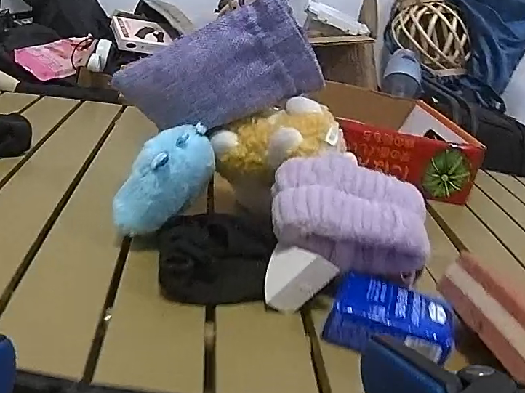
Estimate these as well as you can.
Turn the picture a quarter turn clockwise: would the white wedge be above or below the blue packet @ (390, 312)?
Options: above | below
above
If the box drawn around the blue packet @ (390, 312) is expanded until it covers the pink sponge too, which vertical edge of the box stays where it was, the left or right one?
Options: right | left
left
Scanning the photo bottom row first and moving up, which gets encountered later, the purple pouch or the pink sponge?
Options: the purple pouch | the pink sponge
the purple pouch
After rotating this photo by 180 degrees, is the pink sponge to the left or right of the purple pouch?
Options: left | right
left
